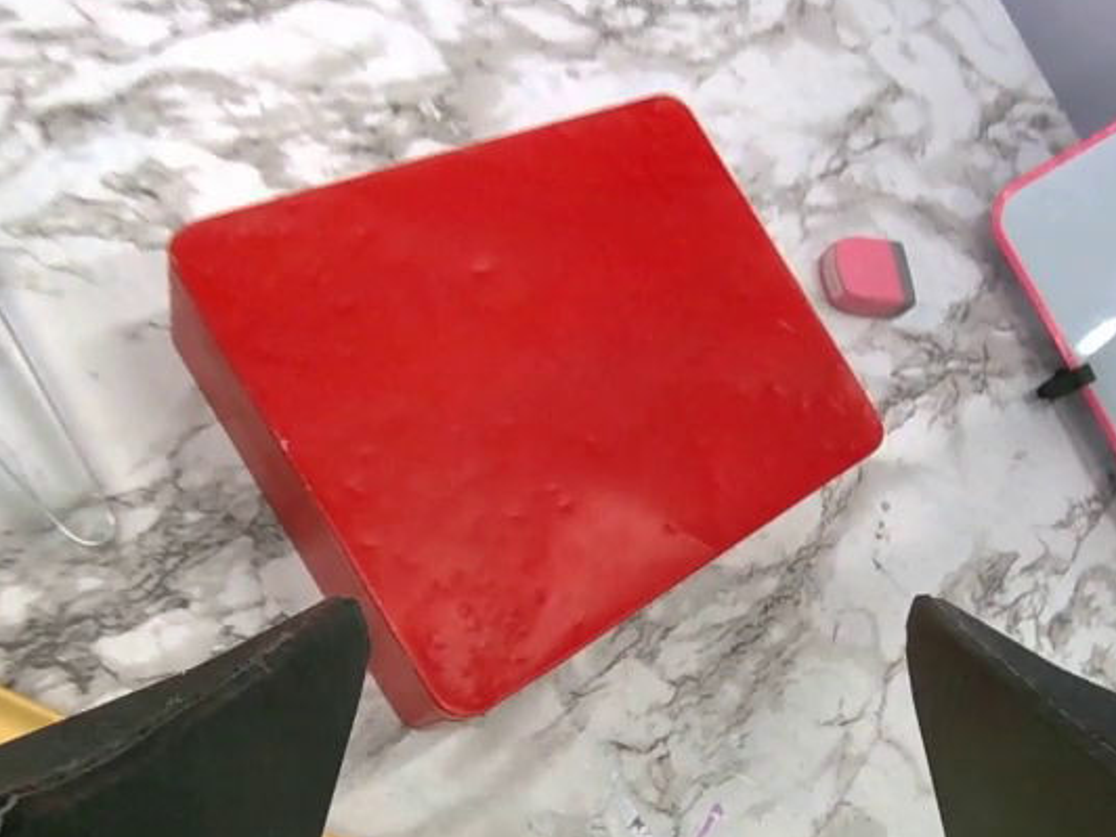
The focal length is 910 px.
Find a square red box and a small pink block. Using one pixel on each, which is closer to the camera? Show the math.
Square red box: pixel (529, 387), depth: about 35.4 cm
Small pink block: pixel (863, 269), depth: about 53.0 cm
Comparison: 35.4 < 53.0
Closer to the camera: square red box
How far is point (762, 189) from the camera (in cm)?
53.9
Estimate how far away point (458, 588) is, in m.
0.319
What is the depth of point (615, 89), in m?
0.508
